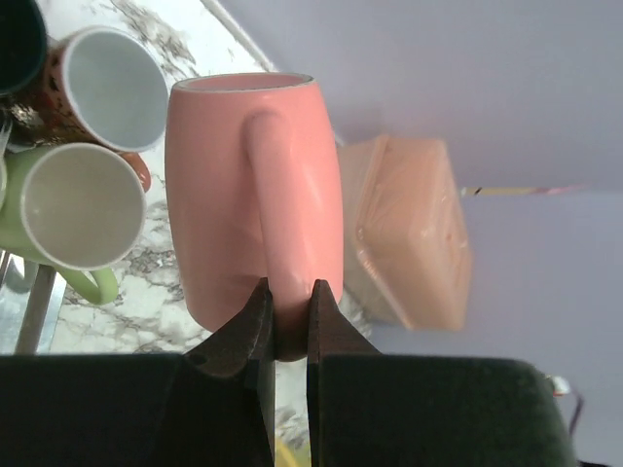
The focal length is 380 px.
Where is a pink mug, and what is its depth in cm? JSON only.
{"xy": [265, 213], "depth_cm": 12.4}
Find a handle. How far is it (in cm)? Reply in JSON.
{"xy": [100, 292], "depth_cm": 27.2}
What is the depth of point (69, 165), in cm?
24.1
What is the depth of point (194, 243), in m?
0.151
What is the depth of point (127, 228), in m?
0.281
